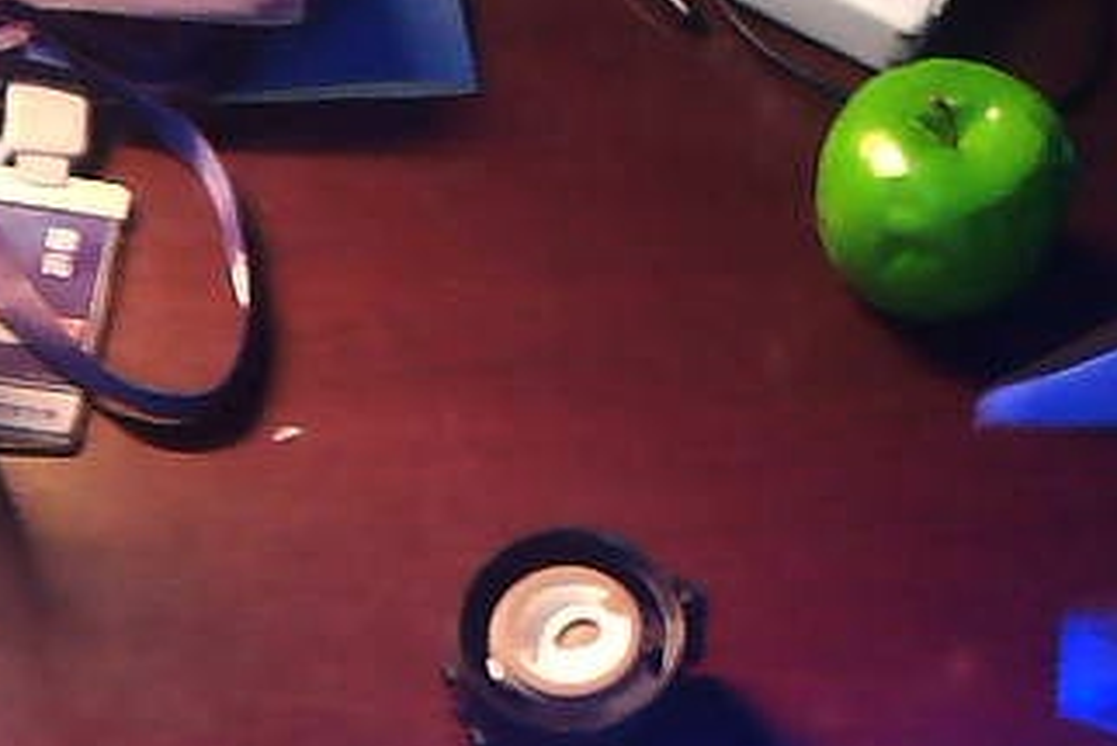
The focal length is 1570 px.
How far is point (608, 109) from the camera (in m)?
0.58
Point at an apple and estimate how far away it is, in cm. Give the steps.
Position in the image: (948, 161)
Edges: (897, 315), (981, 65)
Size in pixels = sqrt((981 - 897)^2 + (315 - 65)^2) = 264 px
True size ≈ 8.3 cm
Distance from the camera = focal length * true size / size in pixels = 1570 * 8.3 / 264 = 49.4 cm
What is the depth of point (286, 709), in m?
0.44
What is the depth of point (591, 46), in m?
0.60
